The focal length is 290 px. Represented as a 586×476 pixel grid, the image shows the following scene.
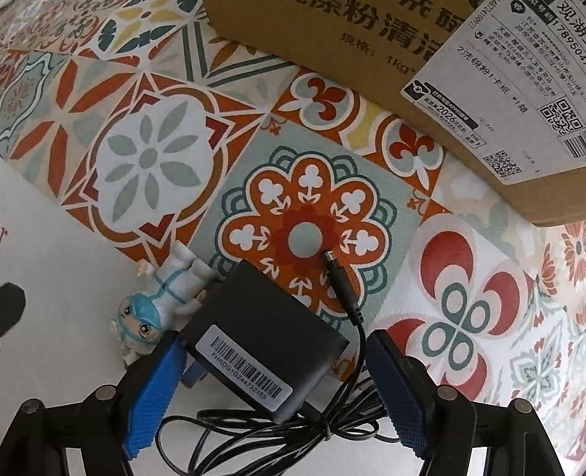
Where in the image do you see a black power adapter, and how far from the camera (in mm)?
(267, 340), 95 mm

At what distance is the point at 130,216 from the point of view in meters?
0.130

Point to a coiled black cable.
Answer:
(267, 448)

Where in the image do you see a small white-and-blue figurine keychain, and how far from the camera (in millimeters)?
[159, 307], 103 millimeters

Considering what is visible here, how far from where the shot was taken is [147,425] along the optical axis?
0.206 ft

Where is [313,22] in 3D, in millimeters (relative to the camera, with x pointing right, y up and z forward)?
(10, 95, 101)

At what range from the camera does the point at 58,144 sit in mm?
135

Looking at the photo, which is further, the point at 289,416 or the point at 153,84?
the point at 153,84

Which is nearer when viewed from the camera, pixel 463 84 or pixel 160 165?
pixel 463 84

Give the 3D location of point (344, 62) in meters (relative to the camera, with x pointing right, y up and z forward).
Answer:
(0.026, 0.084, 0.119)

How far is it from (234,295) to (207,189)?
0.186 ft

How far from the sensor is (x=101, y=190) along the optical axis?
131 mm

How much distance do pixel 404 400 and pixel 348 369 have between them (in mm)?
51

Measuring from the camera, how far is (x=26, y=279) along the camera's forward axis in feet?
0.405

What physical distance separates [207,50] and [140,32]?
66 mm

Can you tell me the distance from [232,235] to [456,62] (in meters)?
0.120

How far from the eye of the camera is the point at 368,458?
117 millimetres

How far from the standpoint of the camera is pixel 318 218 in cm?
13.1

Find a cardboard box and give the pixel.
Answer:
[388, 19]

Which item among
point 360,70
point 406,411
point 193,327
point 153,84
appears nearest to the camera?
point 406,411

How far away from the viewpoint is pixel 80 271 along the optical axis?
0.411 feet
